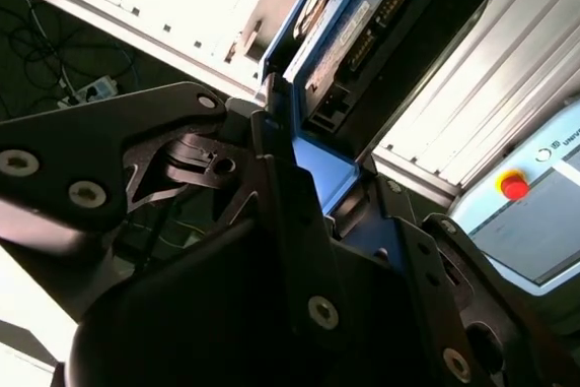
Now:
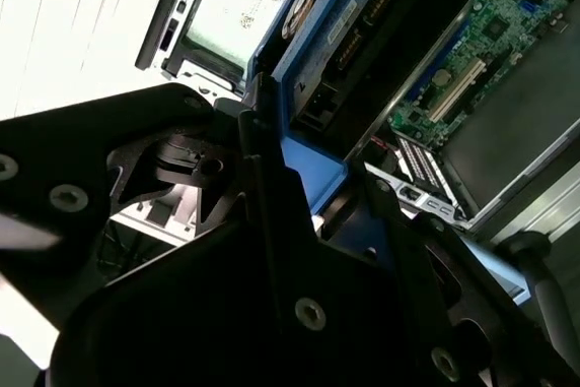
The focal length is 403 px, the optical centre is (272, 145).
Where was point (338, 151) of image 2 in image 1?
moved
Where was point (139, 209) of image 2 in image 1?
[226, 61]
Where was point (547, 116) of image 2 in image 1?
out of view
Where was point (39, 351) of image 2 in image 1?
on the gripper
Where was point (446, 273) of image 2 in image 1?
on the gripper
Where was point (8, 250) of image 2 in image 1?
on the gripper
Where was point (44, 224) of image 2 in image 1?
on the gripper
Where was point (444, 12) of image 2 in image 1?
moved
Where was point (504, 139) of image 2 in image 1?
out of view
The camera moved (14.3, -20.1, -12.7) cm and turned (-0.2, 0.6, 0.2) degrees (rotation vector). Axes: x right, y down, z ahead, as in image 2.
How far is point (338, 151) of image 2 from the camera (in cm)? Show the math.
In image 1: it moved, so can't triangulate
Depth by eye ≈ 13.7 cm
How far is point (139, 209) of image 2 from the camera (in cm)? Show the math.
In image 1: (226, 61)
Lens distortion: small
Corrected for the turn = (226, 61) rotated by (0.2, -0.6, -0.2) degrees = (221, 60)
Disparity in y = 60 − 209 = -149 px
Pixels from centre = 60 − 145 = -85 px
Depth = (focal length × move down − pixels from centre × move ahead) / disparity = (403 × (-20.1) − (-85) × (-12.7)) / (-149) = (-8100.3 − 1079.5) / (-149) = -9179.8 / (-149) = 61.6 cm
